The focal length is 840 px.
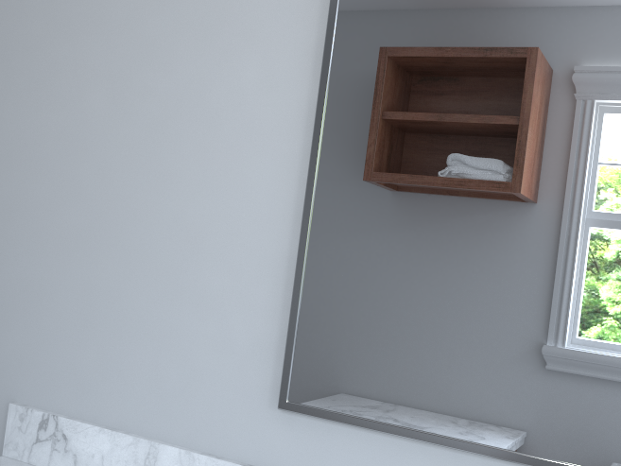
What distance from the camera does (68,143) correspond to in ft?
5.64

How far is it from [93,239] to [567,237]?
0.91m

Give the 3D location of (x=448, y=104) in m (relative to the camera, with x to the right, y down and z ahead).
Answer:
(0.22, -0.21, 1.36)

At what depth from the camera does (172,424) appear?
156cm

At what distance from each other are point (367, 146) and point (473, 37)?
242mm

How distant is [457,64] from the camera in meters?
1.36

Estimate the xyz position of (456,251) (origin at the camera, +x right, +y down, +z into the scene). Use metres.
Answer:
(0.23, 0.03, 1.34)

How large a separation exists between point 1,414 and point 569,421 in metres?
1.14

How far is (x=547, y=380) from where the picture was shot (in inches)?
49.9

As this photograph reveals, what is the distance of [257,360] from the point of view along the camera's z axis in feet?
4.91

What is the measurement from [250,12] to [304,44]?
0.14 metres

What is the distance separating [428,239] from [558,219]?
201mm

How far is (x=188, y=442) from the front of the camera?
60.7 inches

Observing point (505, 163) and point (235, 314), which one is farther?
point (235, 314)

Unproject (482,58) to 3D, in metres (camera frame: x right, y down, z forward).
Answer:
(0.27, -0.28, 1.34)

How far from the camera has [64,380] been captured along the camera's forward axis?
167cm

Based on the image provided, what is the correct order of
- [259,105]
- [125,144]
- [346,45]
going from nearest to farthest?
[346,45], [259,105], [125,144]

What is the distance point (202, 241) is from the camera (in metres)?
1.56

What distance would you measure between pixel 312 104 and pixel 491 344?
0.52 m

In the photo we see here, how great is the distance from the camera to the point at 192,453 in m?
1.52

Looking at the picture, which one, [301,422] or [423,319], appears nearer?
[423,319]

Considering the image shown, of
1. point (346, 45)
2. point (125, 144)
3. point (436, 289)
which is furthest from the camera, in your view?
point (125, 144)

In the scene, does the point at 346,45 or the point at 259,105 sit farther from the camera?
the point at 259,105
